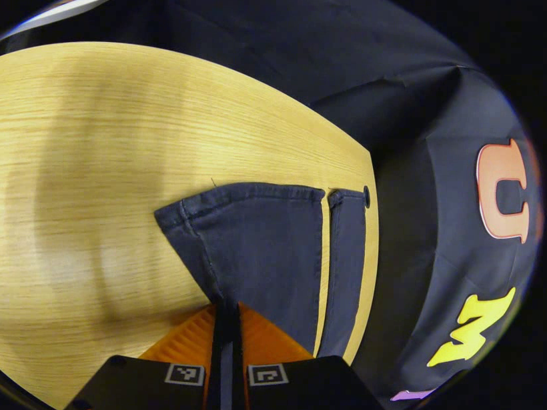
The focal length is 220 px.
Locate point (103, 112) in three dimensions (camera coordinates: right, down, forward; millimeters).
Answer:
(-98, -70, 88)

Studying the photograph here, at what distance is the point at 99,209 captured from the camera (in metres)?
0.087

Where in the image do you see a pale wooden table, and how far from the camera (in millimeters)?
(73, 179), 76 millimeters

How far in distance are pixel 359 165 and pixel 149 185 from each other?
44.5 cm

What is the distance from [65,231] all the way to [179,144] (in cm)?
9.6

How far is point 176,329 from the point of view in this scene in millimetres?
91

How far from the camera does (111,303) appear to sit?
3.32 inches

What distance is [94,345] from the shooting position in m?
0.066

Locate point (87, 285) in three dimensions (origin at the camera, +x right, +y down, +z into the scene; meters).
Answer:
(-0.100, 0.048, 0.075)

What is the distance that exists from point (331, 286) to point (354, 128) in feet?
1.836

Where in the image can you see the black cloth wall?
[440, 245]

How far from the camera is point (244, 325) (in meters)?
0.108

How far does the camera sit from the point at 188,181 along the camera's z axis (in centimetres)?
13.4

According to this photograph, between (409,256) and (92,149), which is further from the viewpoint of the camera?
(409,256)

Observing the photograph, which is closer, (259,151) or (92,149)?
(92,149)

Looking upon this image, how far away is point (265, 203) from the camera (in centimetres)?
18.6

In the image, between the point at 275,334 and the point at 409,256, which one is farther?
the point at 409,256

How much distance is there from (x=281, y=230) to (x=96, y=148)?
0.556ft

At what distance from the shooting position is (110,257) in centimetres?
8.9
